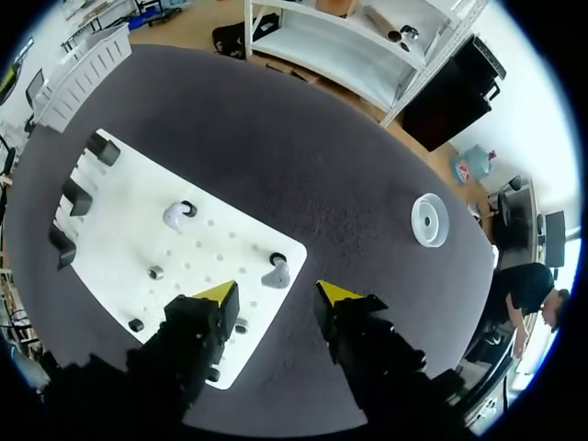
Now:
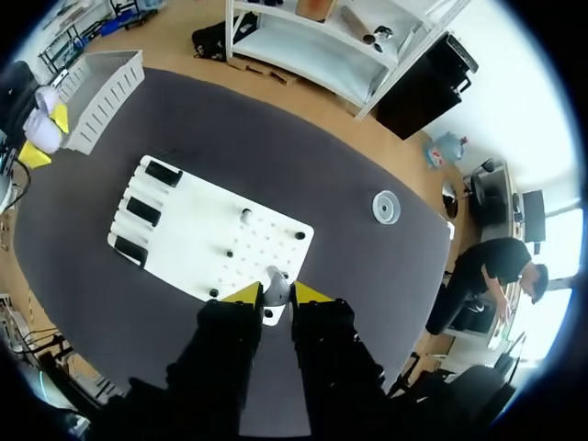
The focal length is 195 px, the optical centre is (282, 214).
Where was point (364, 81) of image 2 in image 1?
[390, 85]
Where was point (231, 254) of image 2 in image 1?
[160, 275]
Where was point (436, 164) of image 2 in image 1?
[463, 180]
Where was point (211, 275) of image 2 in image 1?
[136, 299]
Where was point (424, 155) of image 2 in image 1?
[451, 170]
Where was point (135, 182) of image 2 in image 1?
[82, 161]
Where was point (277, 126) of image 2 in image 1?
[266, 87]
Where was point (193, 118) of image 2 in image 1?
[160, 83]
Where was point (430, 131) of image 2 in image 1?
[457, 144]
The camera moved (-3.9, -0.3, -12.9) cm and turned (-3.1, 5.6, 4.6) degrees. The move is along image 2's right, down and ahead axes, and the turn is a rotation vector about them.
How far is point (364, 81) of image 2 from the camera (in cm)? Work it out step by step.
In image 1: (390, 85)
Lens distortion: too large to triangulate
Estimated depth ~ 118.4 cm
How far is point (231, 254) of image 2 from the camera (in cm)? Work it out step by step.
In image 1: (160, 275)
Lens distortion: too large to triangulate
Estimated depth ~ 24.7 cm
